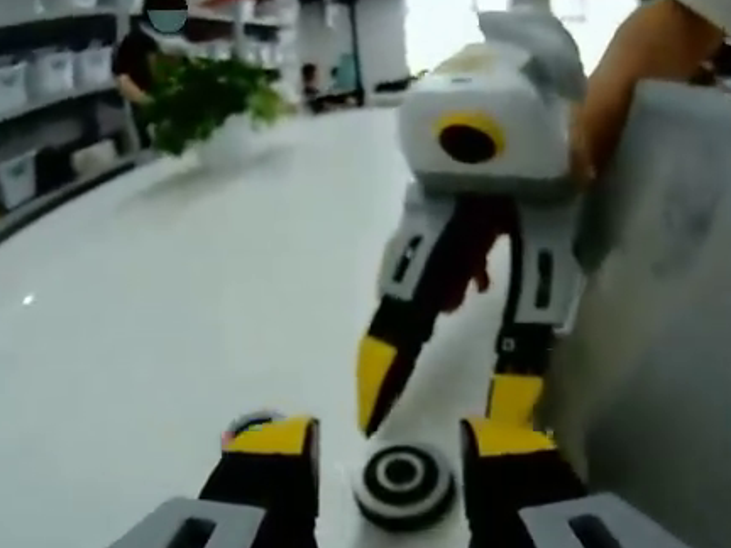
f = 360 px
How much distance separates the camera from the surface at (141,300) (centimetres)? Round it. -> 31 cm
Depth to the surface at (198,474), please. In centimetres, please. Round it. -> 16 cm
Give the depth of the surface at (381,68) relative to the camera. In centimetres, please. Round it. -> 433 cm
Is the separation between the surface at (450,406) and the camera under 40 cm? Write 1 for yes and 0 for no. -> 1
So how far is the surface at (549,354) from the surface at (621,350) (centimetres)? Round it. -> 7 cm
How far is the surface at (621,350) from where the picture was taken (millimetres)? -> 160 mm
